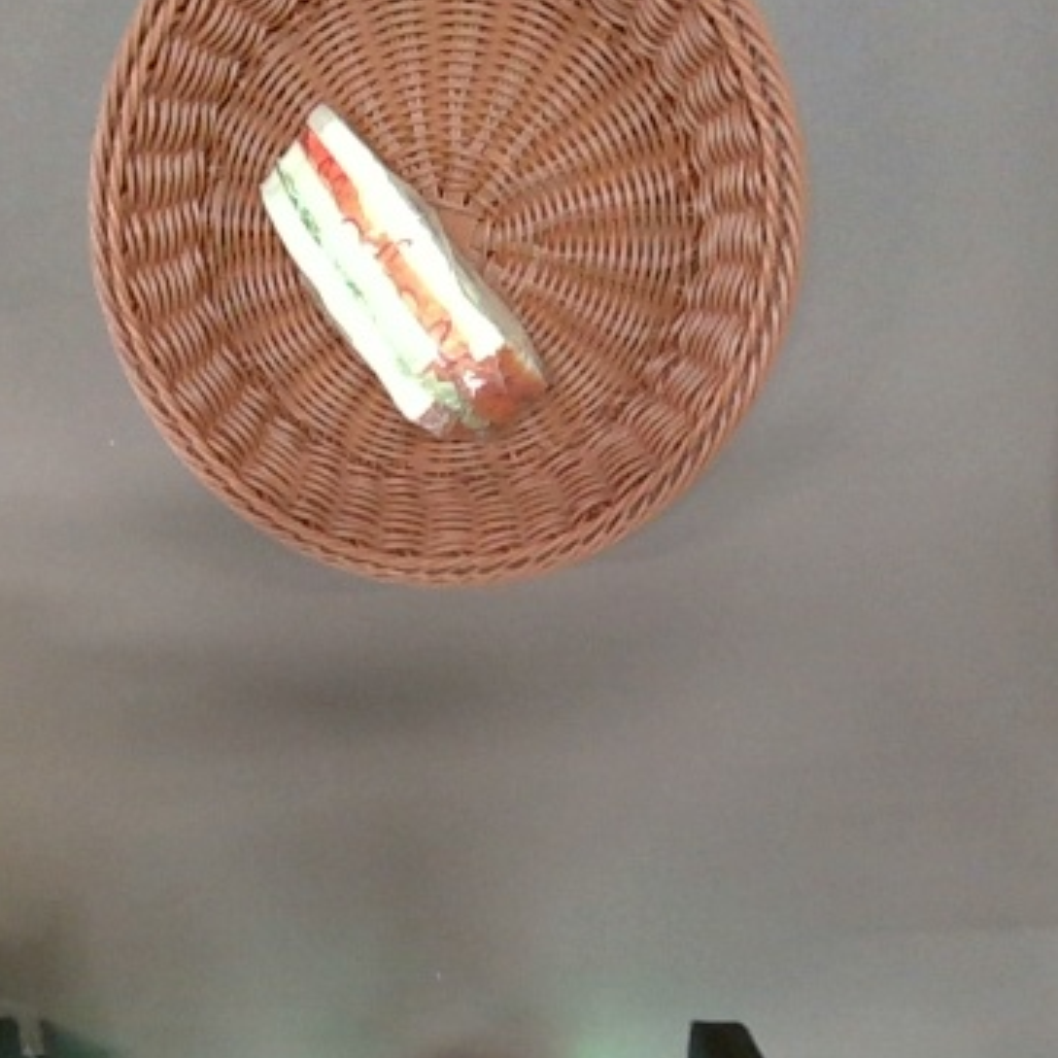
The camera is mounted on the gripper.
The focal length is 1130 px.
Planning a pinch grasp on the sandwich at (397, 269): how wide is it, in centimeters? 5.4 centimeters
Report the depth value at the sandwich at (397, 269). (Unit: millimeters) 430 millimeters
